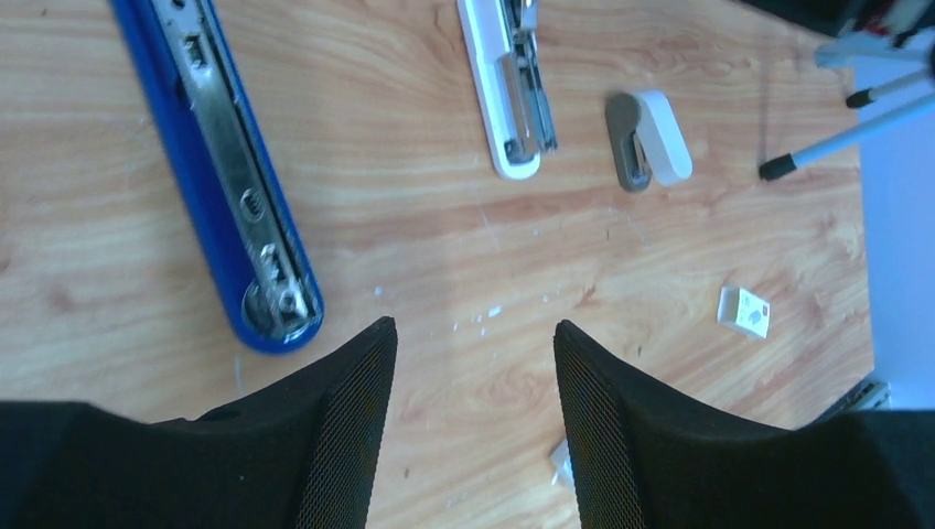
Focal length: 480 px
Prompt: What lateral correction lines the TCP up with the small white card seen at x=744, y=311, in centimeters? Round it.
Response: 22 centimeters right

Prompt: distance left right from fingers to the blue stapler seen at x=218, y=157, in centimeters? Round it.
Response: 9 centimeters left

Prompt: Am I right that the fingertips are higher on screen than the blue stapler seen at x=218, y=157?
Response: no

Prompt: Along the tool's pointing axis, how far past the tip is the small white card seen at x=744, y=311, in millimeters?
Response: 148 millimeters

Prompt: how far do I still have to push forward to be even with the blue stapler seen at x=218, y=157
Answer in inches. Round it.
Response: 2 inches

